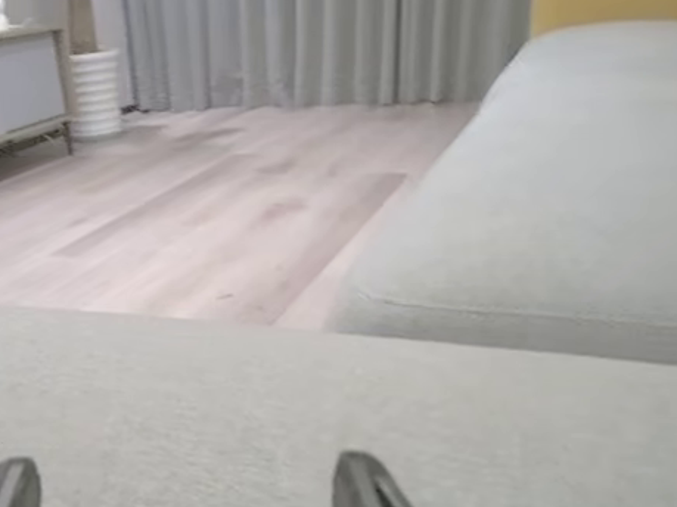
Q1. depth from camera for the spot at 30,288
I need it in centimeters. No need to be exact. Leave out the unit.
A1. 160

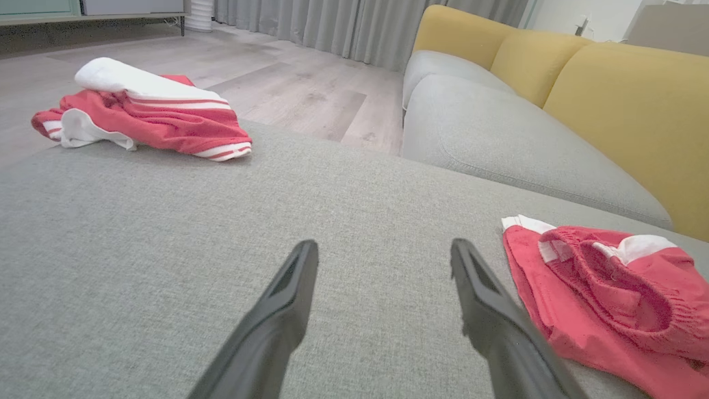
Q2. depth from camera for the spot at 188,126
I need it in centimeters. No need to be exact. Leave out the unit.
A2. 33

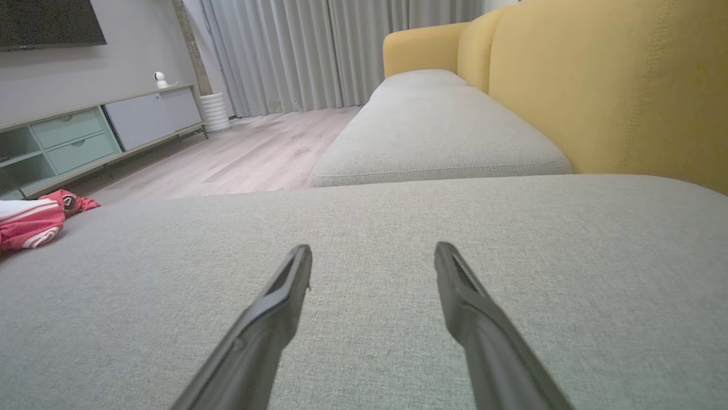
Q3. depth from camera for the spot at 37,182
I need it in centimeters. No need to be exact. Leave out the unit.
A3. 165

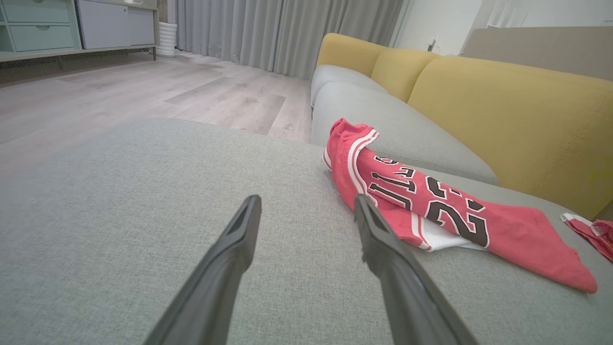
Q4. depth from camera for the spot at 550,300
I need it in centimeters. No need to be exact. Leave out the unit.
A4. 25

